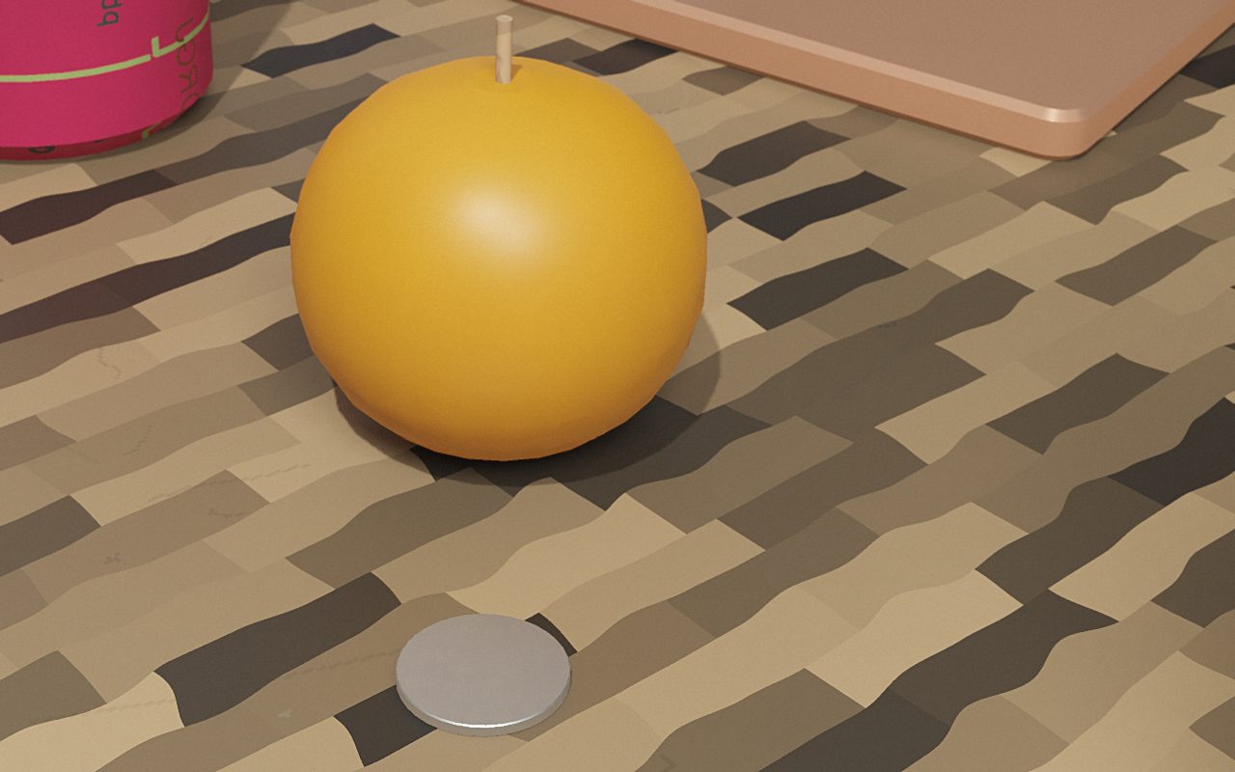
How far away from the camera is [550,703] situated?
0.284 metres

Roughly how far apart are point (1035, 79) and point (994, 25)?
0.031 metres

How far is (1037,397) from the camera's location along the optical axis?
36.3cm

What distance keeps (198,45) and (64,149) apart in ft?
0.122

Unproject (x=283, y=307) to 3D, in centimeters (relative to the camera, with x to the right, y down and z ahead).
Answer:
(-6.2, -1.5, 37.7)

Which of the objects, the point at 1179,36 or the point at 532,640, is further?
the point at 1179,36

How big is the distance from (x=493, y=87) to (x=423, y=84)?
0.012 meters

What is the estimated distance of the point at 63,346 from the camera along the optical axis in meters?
0.362

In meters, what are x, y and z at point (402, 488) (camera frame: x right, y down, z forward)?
(-0.035, 0.017, 0.330)

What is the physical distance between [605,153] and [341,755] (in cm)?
9.7

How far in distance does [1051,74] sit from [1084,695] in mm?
200

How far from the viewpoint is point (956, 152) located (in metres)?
0.447

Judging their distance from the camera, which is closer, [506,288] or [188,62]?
[506,288]

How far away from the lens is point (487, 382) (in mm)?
306

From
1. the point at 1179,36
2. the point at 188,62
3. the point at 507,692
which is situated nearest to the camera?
the point at 507,692

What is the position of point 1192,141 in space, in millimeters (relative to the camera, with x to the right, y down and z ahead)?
(129, -55, 458)

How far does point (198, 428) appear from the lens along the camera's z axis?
34.2 cm

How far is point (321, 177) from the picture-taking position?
0.316m

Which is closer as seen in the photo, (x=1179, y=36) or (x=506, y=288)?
(x=506, y=288)

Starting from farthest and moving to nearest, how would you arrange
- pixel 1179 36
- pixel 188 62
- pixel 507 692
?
pixel 1179 36 > pixel 188 62 > pixel 507 692

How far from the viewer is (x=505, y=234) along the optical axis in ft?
0.981

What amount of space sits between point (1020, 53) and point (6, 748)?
0.286 metres

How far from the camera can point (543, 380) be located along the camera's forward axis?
30.7cm
